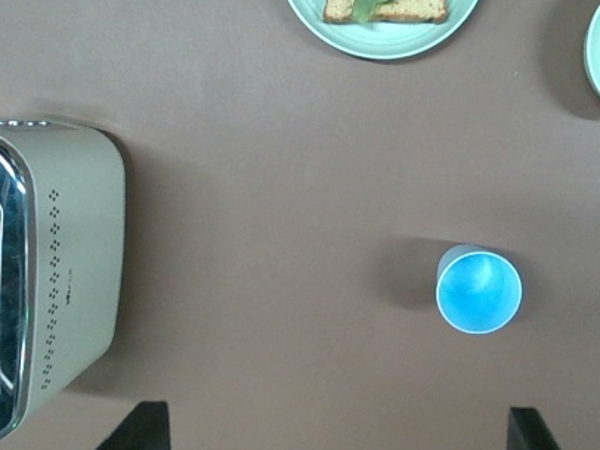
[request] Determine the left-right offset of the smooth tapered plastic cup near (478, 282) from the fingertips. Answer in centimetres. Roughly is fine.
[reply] 11 cm right
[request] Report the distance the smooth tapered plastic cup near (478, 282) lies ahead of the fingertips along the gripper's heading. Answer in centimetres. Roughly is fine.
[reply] ~42 cm
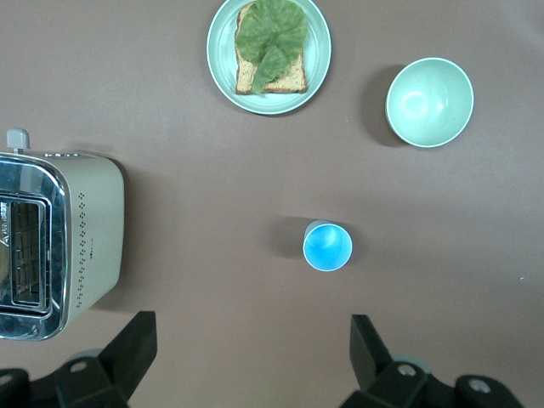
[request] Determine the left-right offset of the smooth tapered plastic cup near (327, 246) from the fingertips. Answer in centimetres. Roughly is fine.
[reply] 10 cm right
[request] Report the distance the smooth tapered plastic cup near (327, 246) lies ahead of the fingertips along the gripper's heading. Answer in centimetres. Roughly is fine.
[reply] ~41 cm
